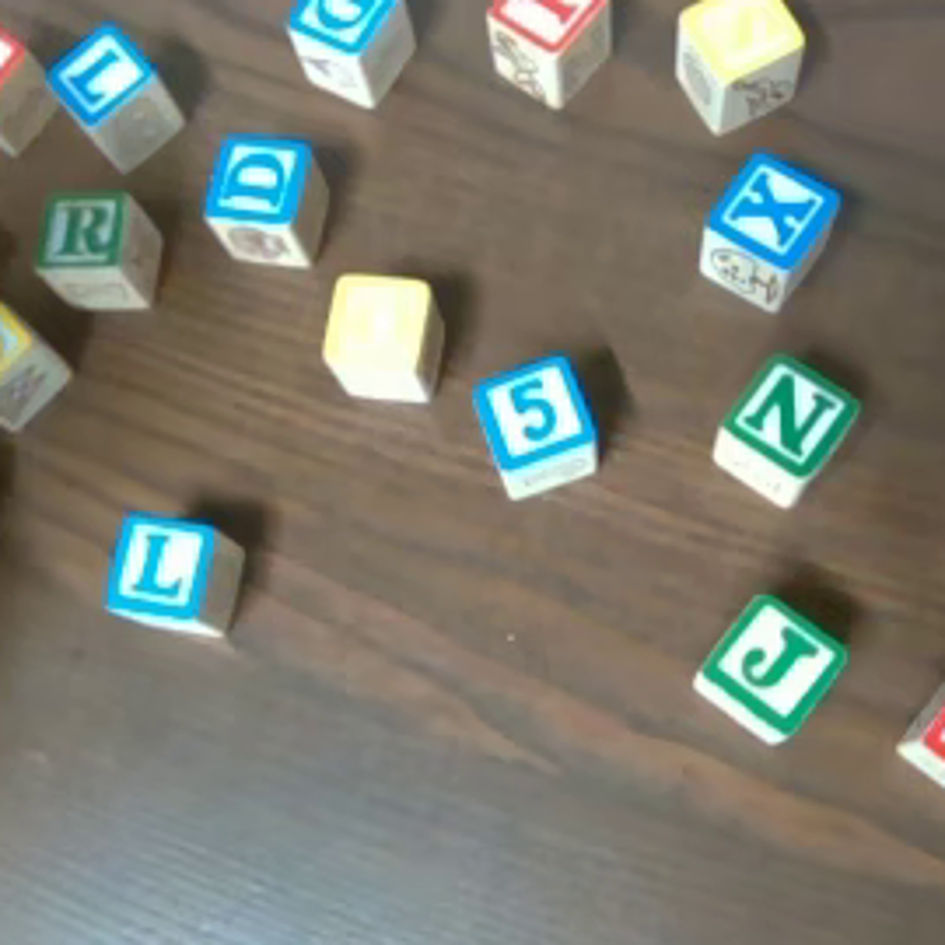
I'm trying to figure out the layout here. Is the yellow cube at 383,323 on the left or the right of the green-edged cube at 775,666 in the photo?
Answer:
Left
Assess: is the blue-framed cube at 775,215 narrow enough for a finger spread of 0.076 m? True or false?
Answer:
True
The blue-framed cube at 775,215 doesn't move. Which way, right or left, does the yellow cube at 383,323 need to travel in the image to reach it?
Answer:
Right
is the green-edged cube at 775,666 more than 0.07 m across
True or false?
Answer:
False
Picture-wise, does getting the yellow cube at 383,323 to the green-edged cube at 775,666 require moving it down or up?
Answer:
Down
